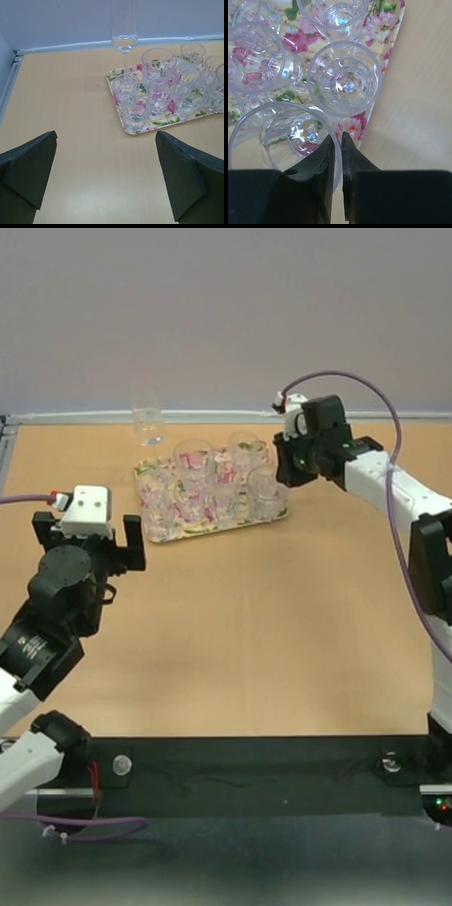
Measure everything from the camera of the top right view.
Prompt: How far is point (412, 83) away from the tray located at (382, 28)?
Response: about 0.07 m

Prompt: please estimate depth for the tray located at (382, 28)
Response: about 0.22 m

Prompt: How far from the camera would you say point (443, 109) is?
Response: about 0.21 m

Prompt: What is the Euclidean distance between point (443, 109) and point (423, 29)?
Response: about 0.10 m

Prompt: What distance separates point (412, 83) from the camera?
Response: about 0.22 m

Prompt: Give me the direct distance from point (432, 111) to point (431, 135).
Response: about 0.03 m

